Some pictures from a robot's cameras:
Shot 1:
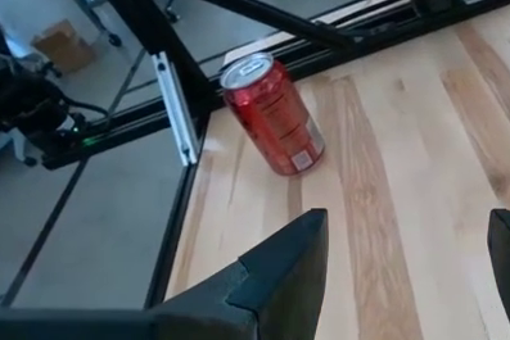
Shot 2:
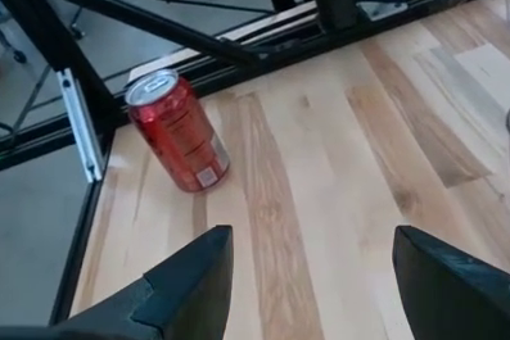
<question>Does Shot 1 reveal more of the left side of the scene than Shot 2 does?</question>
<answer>yes</answer>
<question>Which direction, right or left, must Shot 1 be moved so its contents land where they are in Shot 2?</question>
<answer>left</answer>
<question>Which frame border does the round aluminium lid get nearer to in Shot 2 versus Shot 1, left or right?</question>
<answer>left</answer>
